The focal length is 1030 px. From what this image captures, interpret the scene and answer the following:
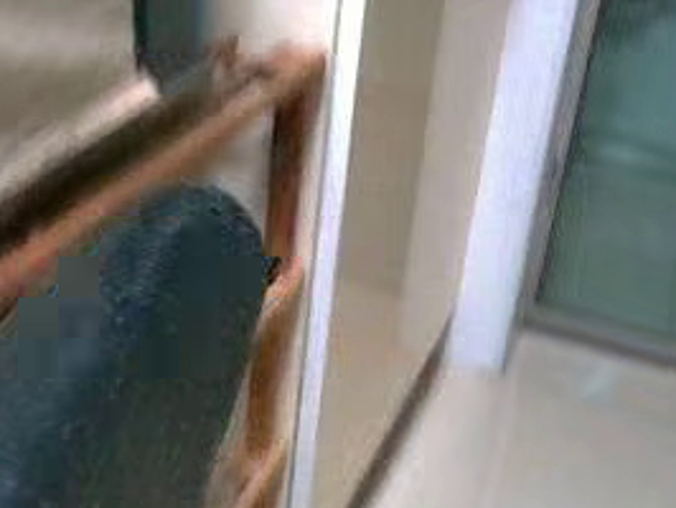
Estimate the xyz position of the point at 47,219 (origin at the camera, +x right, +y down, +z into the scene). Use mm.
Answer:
(-129, -16, 486)

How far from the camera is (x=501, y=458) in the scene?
117.2cm

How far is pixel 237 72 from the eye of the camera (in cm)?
64.9

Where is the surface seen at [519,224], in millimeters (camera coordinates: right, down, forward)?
(207, -33, 1196)

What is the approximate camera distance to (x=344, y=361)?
874 millimetres

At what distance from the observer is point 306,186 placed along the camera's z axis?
0.747 metres

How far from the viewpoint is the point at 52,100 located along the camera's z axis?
0.451 meters

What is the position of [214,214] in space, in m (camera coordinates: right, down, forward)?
(-0.010, -0.003, 0.090)

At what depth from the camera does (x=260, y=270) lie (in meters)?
0.102

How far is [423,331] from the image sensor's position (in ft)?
3.637

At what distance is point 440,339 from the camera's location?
1.273 metres

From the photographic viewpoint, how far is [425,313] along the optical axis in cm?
109.9

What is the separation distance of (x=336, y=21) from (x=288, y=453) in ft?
1.217
